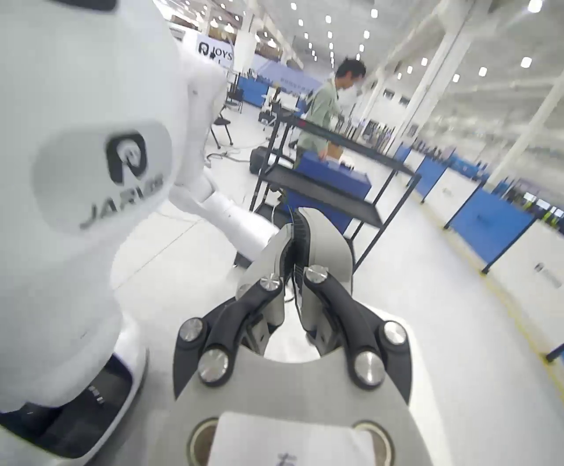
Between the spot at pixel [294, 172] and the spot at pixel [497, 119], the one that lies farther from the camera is the spot at pixel [497, 119].
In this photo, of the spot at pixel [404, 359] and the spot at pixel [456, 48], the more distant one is the spot at pixel [456, 48].
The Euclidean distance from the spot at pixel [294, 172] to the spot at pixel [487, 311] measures 3.0 meters.
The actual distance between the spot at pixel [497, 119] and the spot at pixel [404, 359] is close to 7.5 meters.
